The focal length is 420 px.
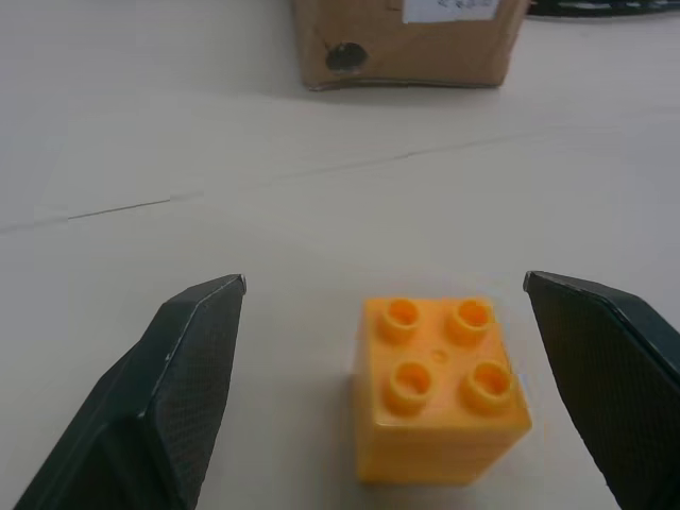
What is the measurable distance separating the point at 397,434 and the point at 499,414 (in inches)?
0.84

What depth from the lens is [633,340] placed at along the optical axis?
6.4cm

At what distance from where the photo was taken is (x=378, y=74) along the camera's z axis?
24.7 centimetres

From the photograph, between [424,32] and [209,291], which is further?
[424,32]

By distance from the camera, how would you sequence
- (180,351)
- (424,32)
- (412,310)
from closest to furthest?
1. (180,351)
2. (412,310)
3. (424,32)

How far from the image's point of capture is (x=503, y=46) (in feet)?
0.790

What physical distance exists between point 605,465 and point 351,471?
5.7 centimetres

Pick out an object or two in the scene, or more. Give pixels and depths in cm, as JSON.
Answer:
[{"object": "orange-yellow brick", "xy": [437, 385], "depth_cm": 8.9}]

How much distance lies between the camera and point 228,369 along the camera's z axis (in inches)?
3.40

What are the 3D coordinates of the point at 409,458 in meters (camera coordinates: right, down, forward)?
(0.016, 0.046, 0.095)

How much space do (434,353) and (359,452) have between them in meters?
0.032

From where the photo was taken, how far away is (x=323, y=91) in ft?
0.792

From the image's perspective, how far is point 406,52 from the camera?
239mm

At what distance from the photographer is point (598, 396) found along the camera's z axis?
72 mm

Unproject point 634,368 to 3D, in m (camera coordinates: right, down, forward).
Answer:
(0.045, 0.017, 0.063)

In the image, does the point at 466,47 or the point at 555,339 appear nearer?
the point at 555,339

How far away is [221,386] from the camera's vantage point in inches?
3.19

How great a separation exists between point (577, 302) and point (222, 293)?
69 millimetres
